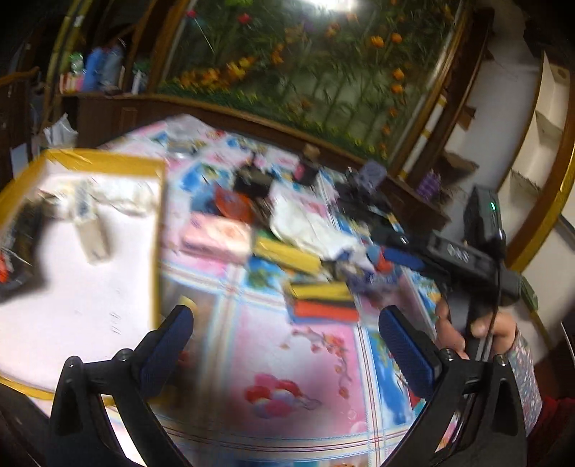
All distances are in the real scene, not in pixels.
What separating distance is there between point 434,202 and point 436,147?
0.43 m

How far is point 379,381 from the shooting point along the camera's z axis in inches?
7.29

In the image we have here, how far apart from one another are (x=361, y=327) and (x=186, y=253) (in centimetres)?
22.0

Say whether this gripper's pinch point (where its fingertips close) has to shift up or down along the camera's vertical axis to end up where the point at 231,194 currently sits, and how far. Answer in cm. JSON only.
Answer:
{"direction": "up", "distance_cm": 9.1}

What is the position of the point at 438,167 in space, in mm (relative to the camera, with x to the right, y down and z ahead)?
(1151, -560, 1310)

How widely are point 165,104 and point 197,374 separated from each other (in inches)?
61.02

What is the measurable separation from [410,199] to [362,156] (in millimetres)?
471

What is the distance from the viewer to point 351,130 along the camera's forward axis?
1.33 m

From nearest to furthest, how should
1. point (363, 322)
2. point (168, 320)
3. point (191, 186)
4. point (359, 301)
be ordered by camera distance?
1. point (168, 320)
2. point (363, 322)
3. point (359, 301)
4. point (191, 186)

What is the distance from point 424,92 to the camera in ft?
3.52

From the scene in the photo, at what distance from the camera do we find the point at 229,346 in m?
0.17

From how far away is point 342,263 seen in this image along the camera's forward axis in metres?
0.27

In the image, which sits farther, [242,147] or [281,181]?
[242,147]

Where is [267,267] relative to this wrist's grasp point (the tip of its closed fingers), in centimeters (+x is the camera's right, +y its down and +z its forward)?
(-2.3, -0.4, 13.1)

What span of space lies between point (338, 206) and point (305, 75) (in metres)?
1.16

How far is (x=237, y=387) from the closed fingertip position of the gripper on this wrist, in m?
0.09

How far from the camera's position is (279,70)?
1.07m

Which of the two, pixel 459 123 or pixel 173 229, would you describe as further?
pixel 459 123

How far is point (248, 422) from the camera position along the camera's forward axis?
0.12 metres

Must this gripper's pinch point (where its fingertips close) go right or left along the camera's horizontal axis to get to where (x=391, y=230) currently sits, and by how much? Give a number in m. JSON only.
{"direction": "right", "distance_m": 0.103}

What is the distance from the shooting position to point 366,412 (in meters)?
0.15

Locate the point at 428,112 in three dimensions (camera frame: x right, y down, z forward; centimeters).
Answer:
(98.2, -89.4, 110.2)

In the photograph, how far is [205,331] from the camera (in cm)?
16.9

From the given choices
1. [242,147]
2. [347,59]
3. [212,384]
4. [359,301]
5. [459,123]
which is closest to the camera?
[212,384]

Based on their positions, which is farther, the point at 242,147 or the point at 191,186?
the point at 242,147

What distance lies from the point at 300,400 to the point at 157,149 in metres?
0.50

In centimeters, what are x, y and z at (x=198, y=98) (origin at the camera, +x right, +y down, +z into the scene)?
(-56.4, -91.2, 111.5)
